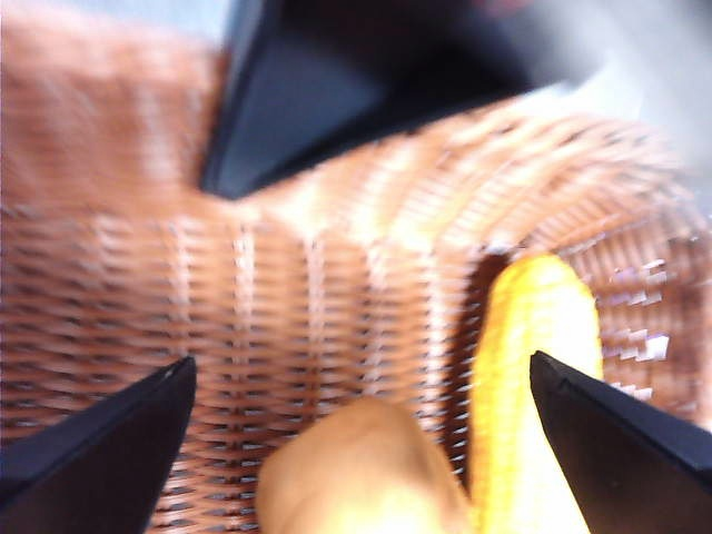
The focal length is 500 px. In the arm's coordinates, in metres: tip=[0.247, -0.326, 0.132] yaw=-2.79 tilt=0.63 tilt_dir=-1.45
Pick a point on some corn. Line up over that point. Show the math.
Corn: pixel (535, 310)
Where the gripper would land: (338, 379)
Gap right in the image ≈ 0.078 m
Gap up in the image ≈ 0.026 m
Image right, in the arm's axes = (cos(yaw), sin(yaw)) = (cos(-2.79), sin(-2.79)) = (-0.939, -0.344)
Image up, in the arm's axes = (-sin(yaw), cos(yaw)) = (0.344, -0.939)
Move = gap right * image right + gap up * image up = 0.078 * (-0.939, -0.344) + 0.026 * (0.344, -0.939) = (-0.064, -0.051) m
Goal = tip + move = (0.247, -0.326) + (-0.064, -0.051) = (0.183, -0.377) m
Length of the move = sqrt((-0.064)^2 + (-0.051)^2) = 0.082 m
Lined up to begin with (within 0.02 m)? 0.082 >= 0.02, so no
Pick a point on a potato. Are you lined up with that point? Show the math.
Potato: pixel (357, 473)
Where the gripper would land: (338, 379)
Gap right in the image ≈ -0.004 m
Gap up in the image ≈ -0.024 m
Image right, in the arm's axes = (cos(yaw), sin(yaw)) = (cos(-2.79), sin(-2.79)) = (-0.939, -0.344)
Image up, in the arm's axes = (-sin(yaw), cos(yaw)) = (0.344, -0.939)
Move = gap right * image right + gap up * image up = -0.004 * (-0.939, -0.344) + (-0.024) * (0.344, -0.939) = (-0.004, 0.024) m
Goal = tip + move = (0.247, -0.326) + (-0.004, 0.024) = (0.243, -0.302) m
Length of the move = sqrt((-0.004)^2 + 0.024^2) = 0.024 m
Lined up (within 0.02 m)? 0.024 >= 0.02, so no
